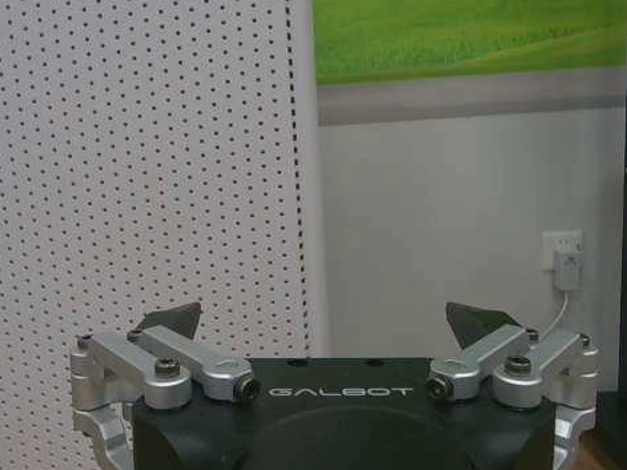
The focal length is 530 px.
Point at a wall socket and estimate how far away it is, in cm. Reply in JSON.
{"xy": [569, 238], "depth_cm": 111.4}
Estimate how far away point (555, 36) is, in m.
1.062
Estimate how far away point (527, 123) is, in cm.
108.9
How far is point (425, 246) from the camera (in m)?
1.135
